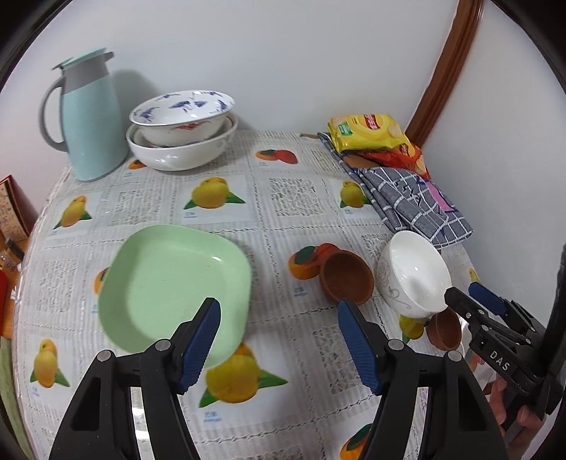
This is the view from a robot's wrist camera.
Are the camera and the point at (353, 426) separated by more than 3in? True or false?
True

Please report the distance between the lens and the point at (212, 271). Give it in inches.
9.0in

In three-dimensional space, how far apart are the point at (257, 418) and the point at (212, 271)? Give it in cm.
16.1cm

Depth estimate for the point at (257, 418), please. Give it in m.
0.159m

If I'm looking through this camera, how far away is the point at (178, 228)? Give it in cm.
21.8cm

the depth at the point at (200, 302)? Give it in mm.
205mm

